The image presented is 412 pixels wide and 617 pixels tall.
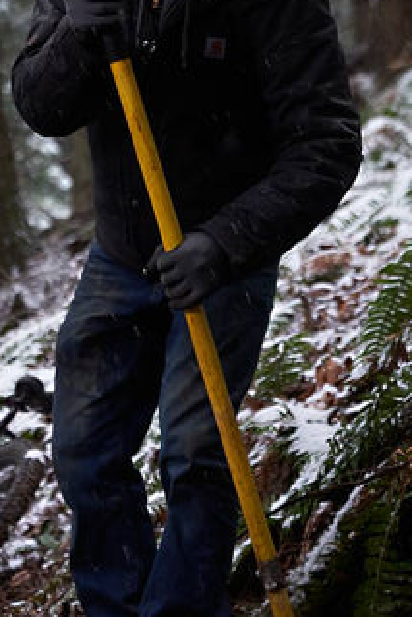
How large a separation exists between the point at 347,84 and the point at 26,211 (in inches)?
314

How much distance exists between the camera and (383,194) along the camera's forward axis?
22.3 feet

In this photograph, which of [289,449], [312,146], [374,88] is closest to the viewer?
[312,146]

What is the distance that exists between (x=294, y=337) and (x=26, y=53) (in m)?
1.93

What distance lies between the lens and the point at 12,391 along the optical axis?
6580 mm

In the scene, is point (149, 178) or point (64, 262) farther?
point (64, 262)

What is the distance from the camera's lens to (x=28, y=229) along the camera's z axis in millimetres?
10784

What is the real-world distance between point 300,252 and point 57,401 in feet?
10.3

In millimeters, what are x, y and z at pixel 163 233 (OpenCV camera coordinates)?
(-112, -199, 3293)

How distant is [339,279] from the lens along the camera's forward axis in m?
6.36

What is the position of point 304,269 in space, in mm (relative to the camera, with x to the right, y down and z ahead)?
(494, -196, 6285)

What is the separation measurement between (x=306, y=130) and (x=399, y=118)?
4.93 metres

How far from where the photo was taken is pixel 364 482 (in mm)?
3884

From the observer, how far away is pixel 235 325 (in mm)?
3472

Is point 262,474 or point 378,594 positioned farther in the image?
point 262,474

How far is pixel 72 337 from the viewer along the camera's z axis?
11.9ft

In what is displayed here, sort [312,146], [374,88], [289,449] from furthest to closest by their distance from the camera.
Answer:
[374,88]
[289,449]
[312,146]

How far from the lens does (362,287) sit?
6.05 metres

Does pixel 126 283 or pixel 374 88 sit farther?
pixel 374 88

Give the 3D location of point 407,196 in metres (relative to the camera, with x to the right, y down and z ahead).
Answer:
(1.04, -0.58, 6.46)

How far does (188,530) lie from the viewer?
3404 millimetres

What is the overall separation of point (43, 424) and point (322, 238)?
1.77 meters

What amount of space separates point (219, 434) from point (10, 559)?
2.62 meters
